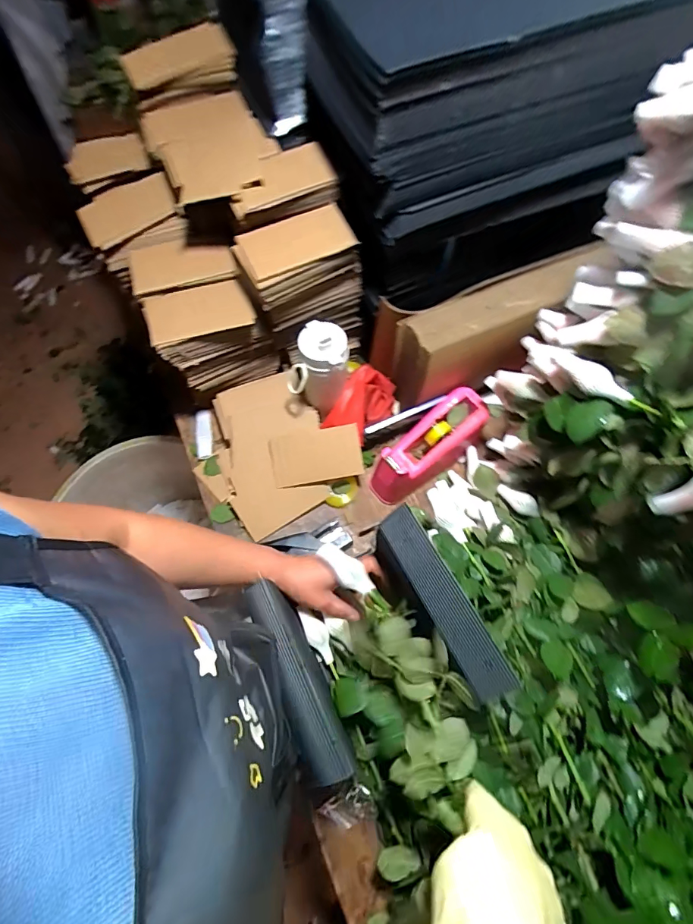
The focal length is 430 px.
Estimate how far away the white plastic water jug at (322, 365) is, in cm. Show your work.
Edge pixels: (337, 324), (320, 421)
True span ≈ 15.4 cm
Span in pixels = √((337 − 320)² + (421 − 324)²) = 98 px
Depth = focal length × true span ÷ span in pixels = 430 × 15.4 ÷ 98 = 67.6 cm
